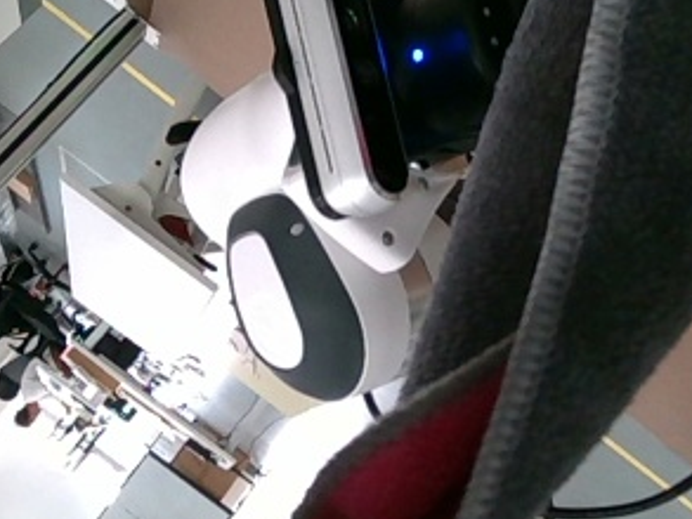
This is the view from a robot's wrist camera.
> How far away from the viewer does the spot at [407, 232] sit? Tell me briefly.
The spot at [407, 232] sits about 348mm away.
> How far away from the viewer does the spot at [55, 100] sit? Tell me briefly.
Somewhere near 1237mm.
> Report the depth value at the spot at [551, 50]. Tell me briefly.
184mm.
> The spot at [468, 246] or the spot at [544, 277]: which one is nearer the camera? Tell me briefly.
Looks like the spot at [544, 277].
